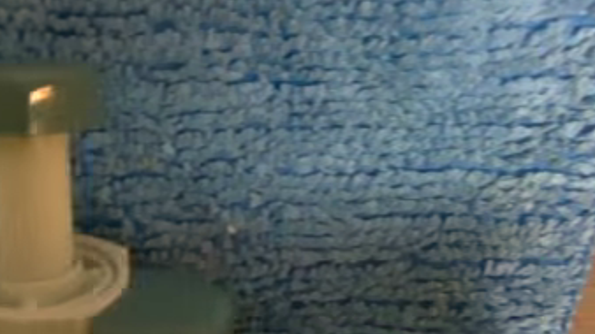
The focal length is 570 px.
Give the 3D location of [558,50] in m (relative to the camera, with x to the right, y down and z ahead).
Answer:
(0.038, -0.017, 0.094)

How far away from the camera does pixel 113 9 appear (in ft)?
0.26

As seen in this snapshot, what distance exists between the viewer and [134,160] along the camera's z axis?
0.274ft

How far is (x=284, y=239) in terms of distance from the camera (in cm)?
9.2

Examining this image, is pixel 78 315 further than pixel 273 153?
No

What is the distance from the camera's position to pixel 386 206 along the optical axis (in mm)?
95

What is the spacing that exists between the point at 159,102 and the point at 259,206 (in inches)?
0.88

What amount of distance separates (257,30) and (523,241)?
0.186 feet

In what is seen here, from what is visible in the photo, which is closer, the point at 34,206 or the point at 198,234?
the point at 34,206

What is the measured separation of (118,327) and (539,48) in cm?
7.3

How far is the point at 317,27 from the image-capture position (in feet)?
0.28

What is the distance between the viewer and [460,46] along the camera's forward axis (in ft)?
0.29

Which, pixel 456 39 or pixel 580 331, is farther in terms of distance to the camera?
pixel 580 331

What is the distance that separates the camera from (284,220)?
91 millimetres

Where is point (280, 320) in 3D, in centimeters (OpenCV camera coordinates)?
(-0.3, 2.6, 9.5)

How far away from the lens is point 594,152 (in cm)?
10.0

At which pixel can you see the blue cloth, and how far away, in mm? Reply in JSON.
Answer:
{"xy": [382, 95], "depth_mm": 90}
